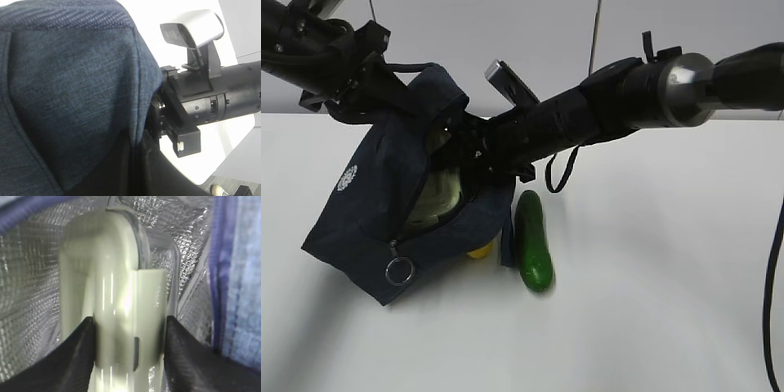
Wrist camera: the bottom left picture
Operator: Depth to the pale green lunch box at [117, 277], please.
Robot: 91 mm
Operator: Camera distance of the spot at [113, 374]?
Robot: 102 mm
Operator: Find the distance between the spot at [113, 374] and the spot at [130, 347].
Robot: 18 mm
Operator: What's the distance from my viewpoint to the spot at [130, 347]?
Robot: 95 mm
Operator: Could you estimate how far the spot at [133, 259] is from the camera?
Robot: 89 mm
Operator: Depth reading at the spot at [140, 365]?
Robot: 98 mm
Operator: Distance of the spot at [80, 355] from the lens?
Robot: 83 mm
